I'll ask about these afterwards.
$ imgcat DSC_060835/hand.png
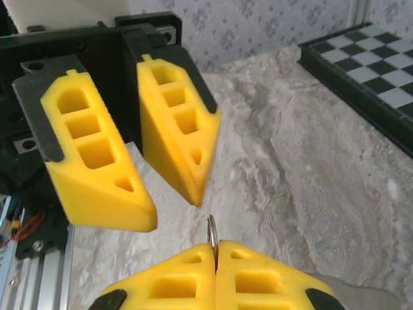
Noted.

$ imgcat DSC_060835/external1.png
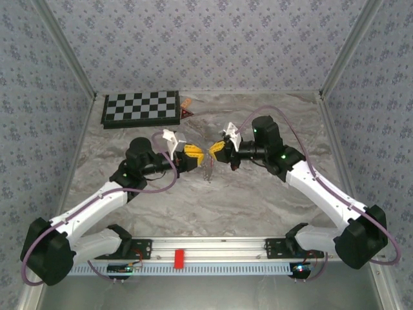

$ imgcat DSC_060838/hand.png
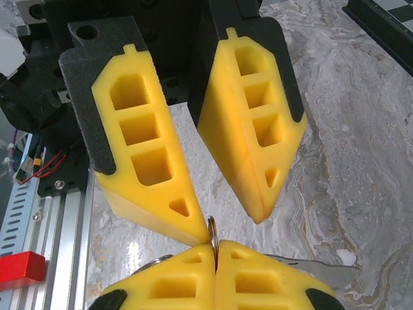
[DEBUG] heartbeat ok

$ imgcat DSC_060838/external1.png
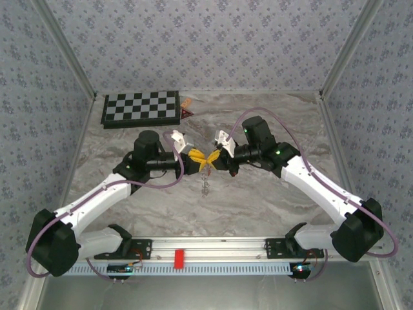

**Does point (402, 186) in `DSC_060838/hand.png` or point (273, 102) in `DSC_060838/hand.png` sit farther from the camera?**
point (402, 186) in `DSC_060838/hand.png`

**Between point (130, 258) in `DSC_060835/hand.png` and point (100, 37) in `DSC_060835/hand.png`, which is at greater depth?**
point (130, 258) in `DSC_060835/hand.png`

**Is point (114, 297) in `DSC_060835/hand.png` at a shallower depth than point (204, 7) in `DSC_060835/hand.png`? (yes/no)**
yes

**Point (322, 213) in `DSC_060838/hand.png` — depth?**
33.8 cm

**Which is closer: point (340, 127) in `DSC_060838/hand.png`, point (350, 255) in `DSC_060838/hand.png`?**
point (350, 255) in `DSC_060838/hand.png`

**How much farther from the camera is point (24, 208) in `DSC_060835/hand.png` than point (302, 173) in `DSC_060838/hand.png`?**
7.6 cm

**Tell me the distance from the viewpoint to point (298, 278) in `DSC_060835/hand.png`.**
6.8 cm

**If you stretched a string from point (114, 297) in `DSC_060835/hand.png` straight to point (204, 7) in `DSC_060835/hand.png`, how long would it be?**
68.1 cm

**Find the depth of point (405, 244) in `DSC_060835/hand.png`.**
33.9 cm

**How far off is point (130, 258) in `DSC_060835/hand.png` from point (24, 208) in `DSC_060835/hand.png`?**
19.5 cm

